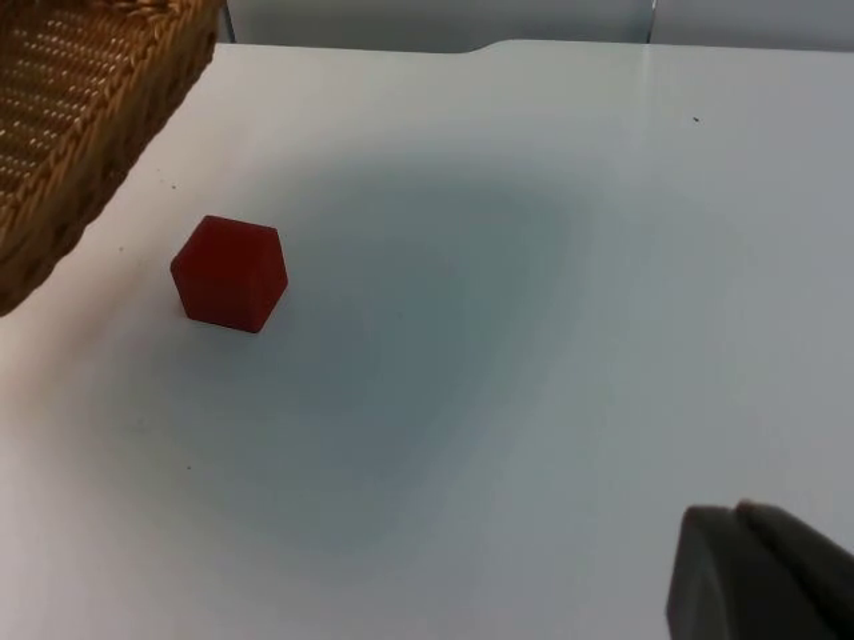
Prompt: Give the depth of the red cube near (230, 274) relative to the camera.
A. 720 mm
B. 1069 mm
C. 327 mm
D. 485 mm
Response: D

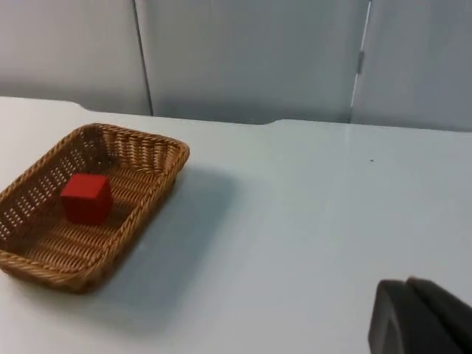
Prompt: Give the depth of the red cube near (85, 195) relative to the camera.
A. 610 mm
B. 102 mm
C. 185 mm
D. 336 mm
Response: A

